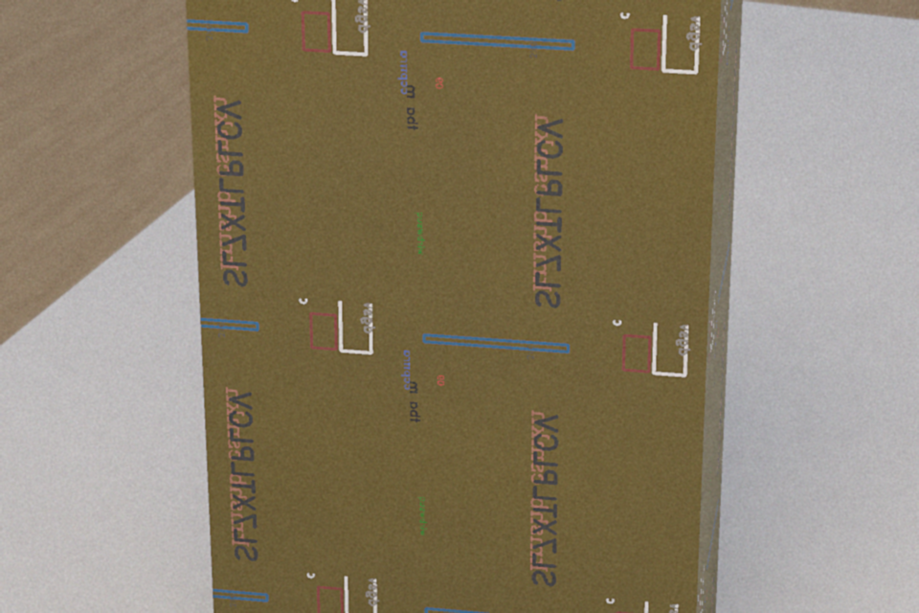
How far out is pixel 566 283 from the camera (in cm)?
49.4

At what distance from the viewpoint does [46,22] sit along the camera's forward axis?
2865 millimetres

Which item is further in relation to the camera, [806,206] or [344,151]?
[806,206]

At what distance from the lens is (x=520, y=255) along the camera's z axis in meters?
0.493

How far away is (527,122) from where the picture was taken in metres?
0.482

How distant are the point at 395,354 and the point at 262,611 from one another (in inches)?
2.54

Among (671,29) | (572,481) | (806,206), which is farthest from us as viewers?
(806,206)

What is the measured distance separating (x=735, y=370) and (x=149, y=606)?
186mm

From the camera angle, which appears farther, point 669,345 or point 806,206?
point 806,206

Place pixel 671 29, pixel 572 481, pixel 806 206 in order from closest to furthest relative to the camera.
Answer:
pixel 671 29 → pixel 572 481 → pixel 806 206

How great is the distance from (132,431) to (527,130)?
22.4 cm

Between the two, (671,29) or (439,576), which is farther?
(439,576)

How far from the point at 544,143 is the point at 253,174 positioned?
55 mm

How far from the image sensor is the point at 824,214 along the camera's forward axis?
806 millimetres

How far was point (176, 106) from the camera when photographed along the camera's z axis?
8.622ft

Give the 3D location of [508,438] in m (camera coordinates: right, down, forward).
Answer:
(0.009, 0.025, 0.509)

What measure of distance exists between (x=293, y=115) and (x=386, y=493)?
0.078 metres

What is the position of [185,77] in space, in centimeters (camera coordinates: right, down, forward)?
(-27.6, -23.0, 270.7)

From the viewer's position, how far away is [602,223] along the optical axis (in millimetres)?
487

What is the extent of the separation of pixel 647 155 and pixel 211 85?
8.0cm

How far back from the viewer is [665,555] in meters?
0.513

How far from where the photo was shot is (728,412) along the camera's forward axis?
686 millimetres

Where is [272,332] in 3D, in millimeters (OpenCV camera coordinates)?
(-35, 5, 508)
